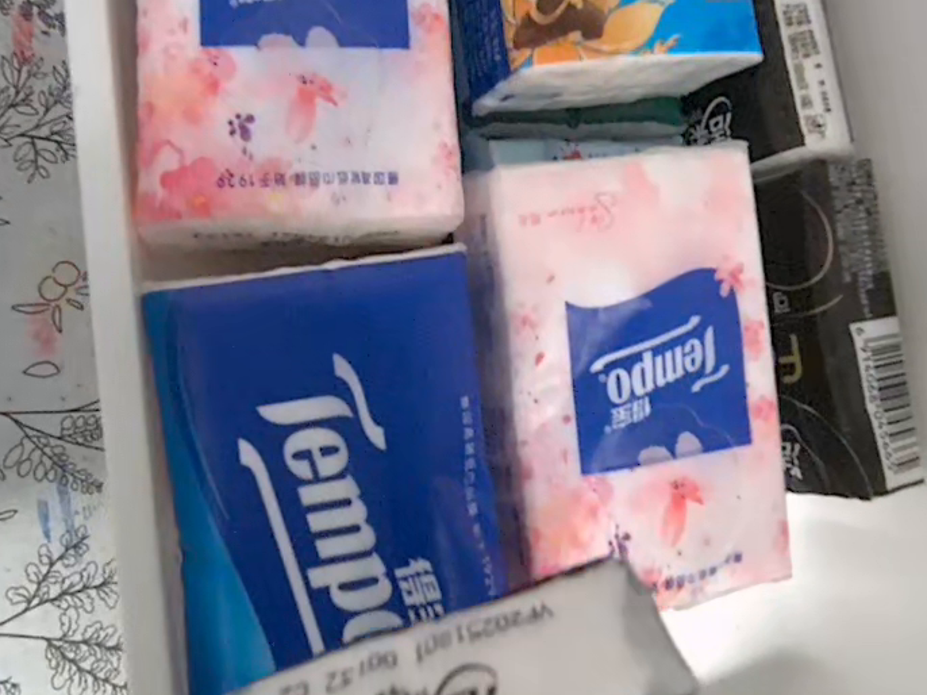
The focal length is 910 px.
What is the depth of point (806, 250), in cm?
20.4
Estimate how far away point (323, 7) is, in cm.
15.8
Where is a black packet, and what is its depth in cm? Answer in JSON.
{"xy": [841, 369], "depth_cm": 19.9}
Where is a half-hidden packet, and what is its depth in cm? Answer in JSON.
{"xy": [310, 369], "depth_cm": 14.5}
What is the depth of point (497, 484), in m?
0.162
